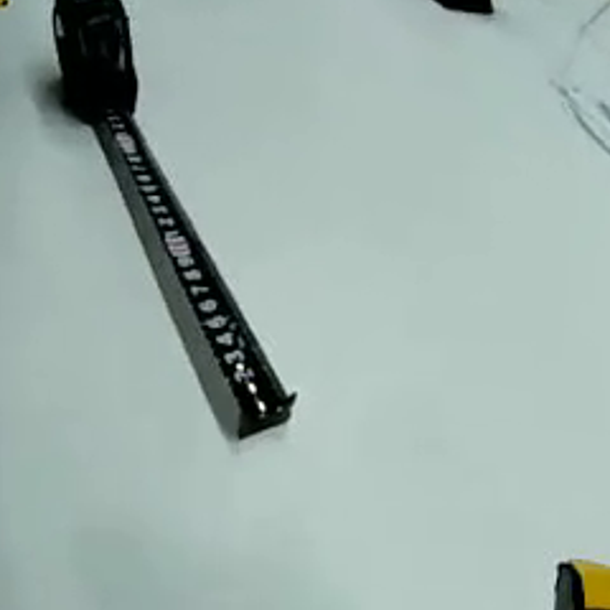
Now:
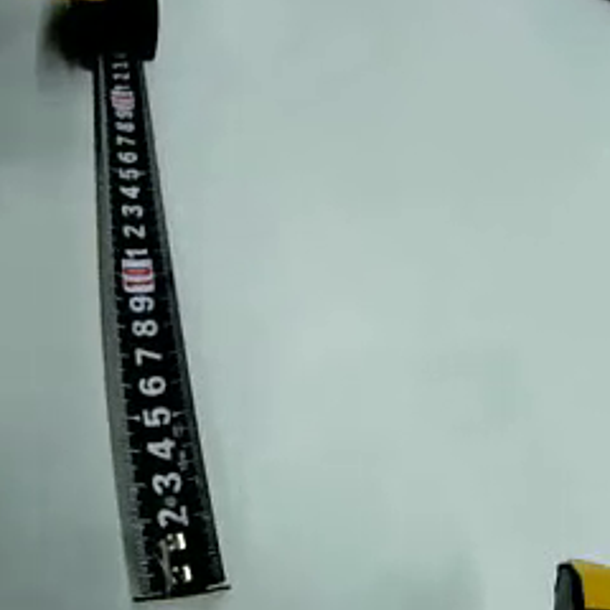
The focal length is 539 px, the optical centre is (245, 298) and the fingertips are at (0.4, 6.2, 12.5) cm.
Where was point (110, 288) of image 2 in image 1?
[178, 295]
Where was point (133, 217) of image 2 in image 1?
[174, 237]
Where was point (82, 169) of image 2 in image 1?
[107, 199]
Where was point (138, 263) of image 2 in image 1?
[193, 274]
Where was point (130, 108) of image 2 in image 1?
[133, 148]
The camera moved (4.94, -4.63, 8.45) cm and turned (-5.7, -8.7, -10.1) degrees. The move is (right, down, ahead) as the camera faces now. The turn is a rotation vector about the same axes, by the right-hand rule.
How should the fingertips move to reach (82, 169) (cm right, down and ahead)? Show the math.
Match in image 1: (107, 199)
Lens distortion: small
With the camera's turn undone = (107, 199) rotated by (5.7, 8.7, 10.1) degrees = (213, 130)
Shift in x = 213 - 82 = 131 px
Pixels from centre = 213 - 245 = -32 px
Depth = (focal length * move right - pixels from centre * move ahead) / shift = (539 * 4.94 - (-32) * 8.45) / 131 = (2662.66 - (-270.4)) / 131 = 2933.06 / 131 = 22.4 cm
Right of the camera ≈ -7.1 cm
Down from the camera ≈ -5.7 cm
From the fingertips = (right, down, depth) - fingertips = (-7.1, -5.7, 22.4) - (0.4, 6.2, 12.5) = (-7.5, -11.9, 9.9) cm
Between the fingers? no
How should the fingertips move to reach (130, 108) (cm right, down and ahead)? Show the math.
Match in image 1: (133, 148)
Lens distortion: noticeable, but triangulation still works here
With the camera's turn undone = (133, 148) rotated by (5.7, 8.7, 10.1) degrees = (247, 81)
Shift in x = 247 - 130 = 117 px
Pixels from centre = 247 - 245 = 2 px
Depth = (focal length * move right - pixels from centre * move ahead) / shift = (539 * 4.94 - 2 * 8.45) / 117 = (2662.66 - 16.9) / 117 = 2645.76 / 117 = 22.6 cm
Right of the camera ≈ -5.1 cm
Down from the camera ≈ -8.5 cm
From the fingertips = (right, down, depth) - fingertips = (-5.1, -8.5, 22.6) - (0.4, 6.2, 12.5) = (-5.5, -14.7, 10.1) cm
Between the fingers? no
